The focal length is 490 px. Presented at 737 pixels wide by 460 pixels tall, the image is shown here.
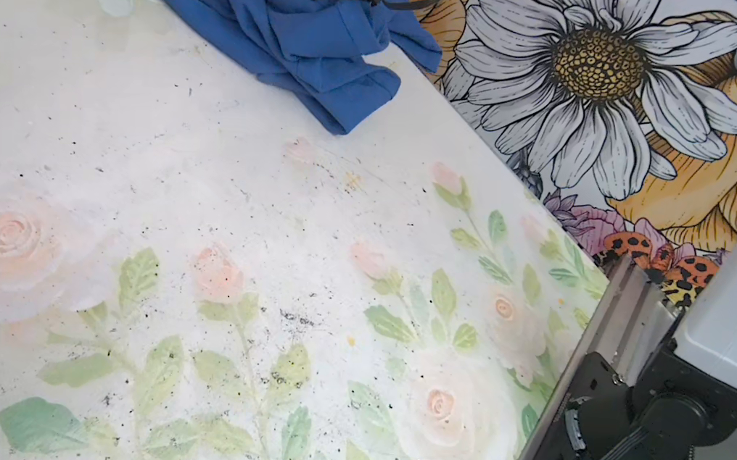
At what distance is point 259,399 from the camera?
355 mm

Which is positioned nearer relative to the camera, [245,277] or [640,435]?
[245,277]

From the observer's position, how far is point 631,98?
2.267 ft

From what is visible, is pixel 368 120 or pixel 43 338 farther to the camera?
pixel 368 120

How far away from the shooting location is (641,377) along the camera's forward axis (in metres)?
0.45

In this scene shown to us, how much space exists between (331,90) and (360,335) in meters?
0.26

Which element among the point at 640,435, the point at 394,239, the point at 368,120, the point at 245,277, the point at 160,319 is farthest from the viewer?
the point at 368,120

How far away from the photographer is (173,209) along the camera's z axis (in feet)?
1.30

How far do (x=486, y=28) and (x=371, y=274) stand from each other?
1.423 ft

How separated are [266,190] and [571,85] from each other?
462mm

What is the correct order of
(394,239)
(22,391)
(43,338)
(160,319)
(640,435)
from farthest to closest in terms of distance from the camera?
(394,239), (640,435), (160,319), (43,338), (22,391)

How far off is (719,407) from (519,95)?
0.46 meters

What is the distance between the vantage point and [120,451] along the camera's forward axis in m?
0.28

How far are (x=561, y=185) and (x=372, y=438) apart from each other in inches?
20.09

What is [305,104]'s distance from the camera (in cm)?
55.6

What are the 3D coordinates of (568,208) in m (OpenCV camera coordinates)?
(0.277, -0.027, 0.778)

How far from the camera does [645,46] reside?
26.13 inches

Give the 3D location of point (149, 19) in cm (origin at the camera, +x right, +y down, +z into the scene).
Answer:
(-23.3, -20.9, 49.1)

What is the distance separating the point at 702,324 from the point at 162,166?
0.44m

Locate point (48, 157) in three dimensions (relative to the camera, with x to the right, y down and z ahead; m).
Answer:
(-0.257, -0.055, 0.354)

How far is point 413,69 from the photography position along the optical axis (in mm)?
720

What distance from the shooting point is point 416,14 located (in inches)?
30.90

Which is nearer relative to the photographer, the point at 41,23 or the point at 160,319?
the point at 160,319
